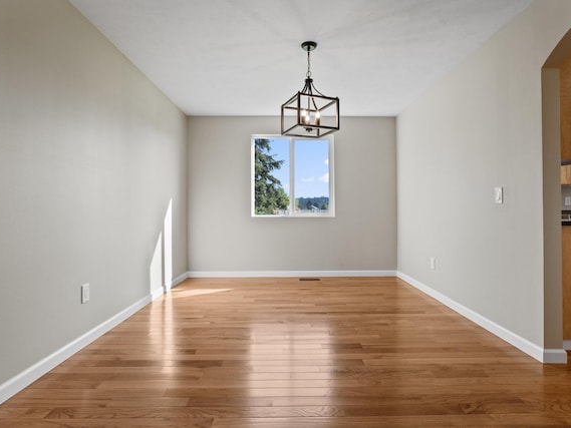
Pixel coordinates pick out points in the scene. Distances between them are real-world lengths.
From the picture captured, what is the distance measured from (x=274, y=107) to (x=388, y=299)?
2939 mm

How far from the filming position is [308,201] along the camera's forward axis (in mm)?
5906

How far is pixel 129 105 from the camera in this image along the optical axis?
3.66m

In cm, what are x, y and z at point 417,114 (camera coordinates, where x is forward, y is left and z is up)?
(484, -169, 126)

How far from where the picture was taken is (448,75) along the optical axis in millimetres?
3925

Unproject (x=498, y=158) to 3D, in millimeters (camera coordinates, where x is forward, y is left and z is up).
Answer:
(2976, -1670, 433)

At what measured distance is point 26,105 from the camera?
2182 millimetres

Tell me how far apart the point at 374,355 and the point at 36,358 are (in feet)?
6.87

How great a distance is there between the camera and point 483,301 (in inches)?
127

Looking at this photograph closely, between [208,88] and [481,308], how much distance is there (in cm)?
363

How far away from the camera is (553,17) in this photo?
2.36 meters

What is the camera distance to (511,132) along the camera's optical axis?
2806mm

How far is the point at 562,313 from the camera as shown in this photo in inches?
99.4

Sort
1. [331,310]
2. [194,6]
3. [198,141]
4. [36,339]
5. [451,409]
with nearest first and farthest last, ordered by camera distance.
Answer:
1. [451,409]
2. [36,339]
3. [194,6]
4. [331,310]
5. [198,141]

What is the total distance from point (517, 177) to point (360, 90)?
2.30m

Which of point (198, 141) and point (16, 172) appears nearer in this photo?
point (16, 172)

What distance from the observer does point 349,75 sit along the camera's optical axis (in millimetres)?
4039

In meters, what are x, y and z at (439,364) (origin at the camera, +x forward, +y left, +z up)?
(2.43, -0.98, -0.96)

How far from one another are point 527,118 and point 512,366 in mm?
1653

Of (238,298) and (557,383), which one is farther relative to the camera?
(238,298)

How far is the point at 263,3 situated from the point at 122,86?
161cm

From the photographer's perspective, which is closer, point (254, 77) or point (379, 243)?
point (254, 77)

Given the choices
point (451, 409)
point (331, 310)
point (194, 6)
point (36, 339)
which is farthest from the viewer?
point (331, 310)
